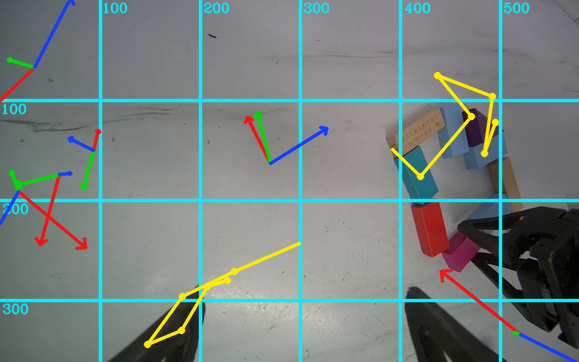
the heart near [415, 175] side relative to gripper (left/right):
right
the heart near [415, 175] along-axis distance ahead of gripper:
0.149 m
